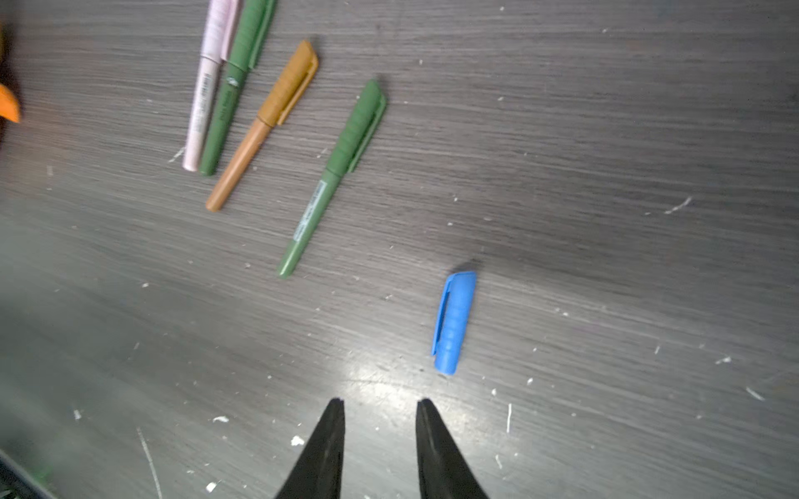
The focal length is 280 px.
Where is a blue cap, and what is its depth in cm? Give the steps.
Position in the image: (454, 321)
Opposite edges: (440, 372), (462, 271)
Size in pixels = sqrt((462 - 440)^2 + (372 - 271)^2) = 103 px
Physical size: about 5.8 cm
Depth = focal length * physical size / size in pixels = 280 * 5.8 / 103 = 15.8 cm
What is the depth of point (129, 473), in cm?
27.9
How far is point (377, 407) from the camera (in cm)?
19.2
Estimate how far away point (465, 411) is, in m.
0.174
